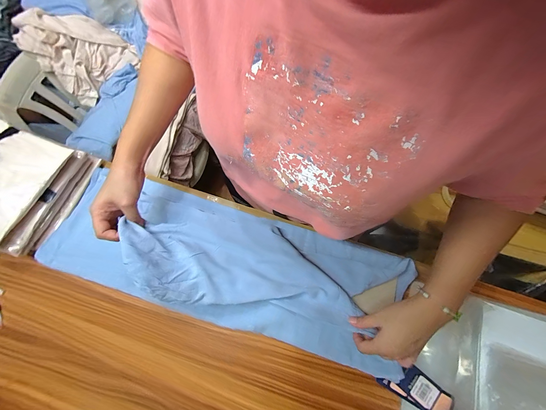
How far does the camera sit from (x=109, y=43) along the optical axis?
0.849 m

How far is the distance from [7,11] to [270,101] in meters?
1.698

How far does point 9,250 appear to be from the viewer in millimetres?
399

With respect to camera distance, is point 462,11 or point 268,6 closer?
point 462,11

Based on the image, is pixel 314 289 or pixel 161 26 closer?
pixel 161 26

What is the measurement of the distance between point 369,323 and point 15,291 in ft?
2.070

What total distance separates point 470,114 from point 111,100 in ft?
3.212

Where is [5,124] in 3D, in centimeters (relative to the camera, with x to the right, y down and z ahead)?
(-52.1, -15.6, 45.0)

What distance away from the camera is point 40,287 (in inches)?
16.96

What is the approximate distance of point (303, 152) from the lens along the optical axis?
0.734 feet

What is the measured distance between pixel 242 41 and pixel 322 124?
0.292ft

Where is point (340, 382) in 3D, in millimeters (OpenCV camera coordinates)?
(116, 304, 398)

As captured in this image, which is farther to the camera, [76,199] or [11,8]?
[11,8]

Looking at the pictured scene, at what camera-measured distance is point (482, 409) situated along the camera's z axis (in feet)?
1.218

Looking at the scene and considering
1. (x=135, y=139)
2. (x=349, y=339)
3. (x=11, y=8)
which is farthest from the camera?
(x=11, y=8)

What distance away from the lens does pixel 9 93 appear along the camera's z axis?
2.348 ft

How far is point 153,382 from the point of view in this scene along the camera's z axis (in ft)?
1.295

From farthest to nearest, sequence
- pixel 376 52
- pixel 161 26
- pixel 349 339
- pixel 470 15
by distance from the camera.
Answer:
pixel 349 339 → pixel 161 26 → pixel 376 52 → pixel 470 15

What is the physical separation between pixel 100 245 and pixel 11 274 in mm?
168

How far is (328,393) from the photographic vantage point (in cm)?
39.3

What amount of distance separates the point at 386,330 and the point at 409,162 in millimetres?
269

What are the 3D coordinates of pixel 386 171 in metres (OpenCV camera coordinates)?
(0.093, -0.028, 0.191)

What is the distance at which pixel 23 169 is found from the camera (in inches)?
16.28
